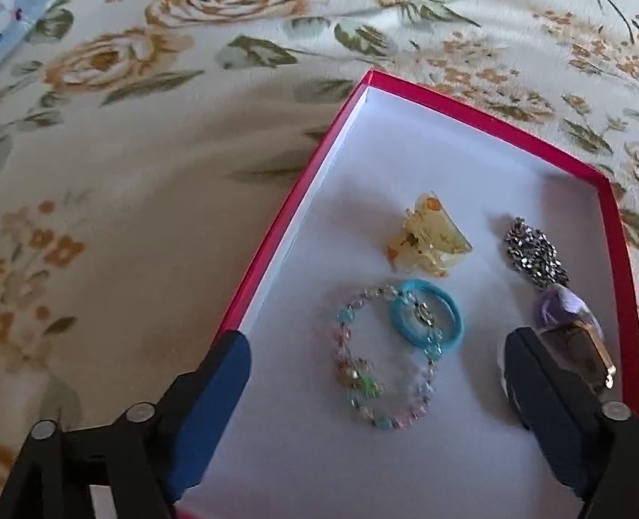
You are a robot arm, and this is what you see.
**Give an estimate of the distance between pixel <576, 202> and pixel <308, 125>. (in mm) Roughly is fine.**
215 millimetres

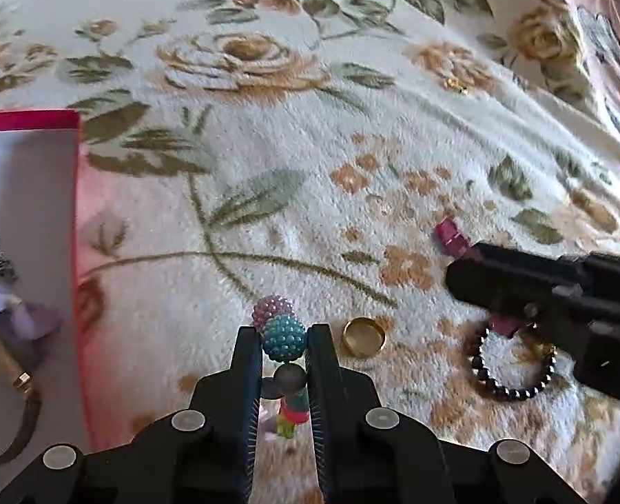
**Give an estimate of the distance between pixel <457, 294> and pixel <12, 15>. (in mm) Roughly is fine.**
453 millimetres

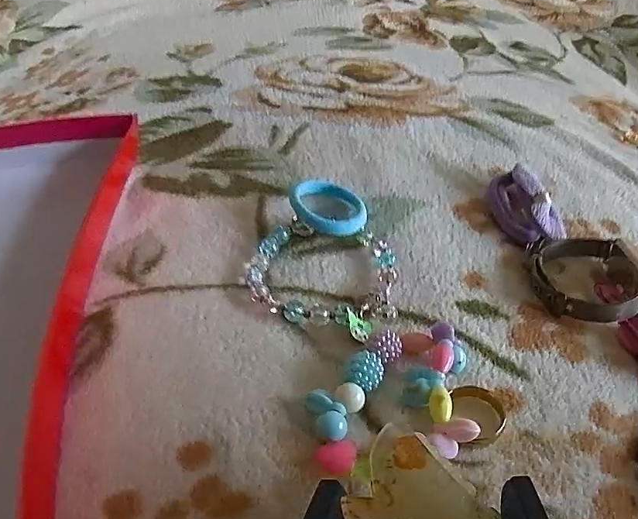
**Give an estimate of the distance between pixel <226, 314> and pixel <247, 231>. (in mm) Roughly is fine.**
50 millimetres

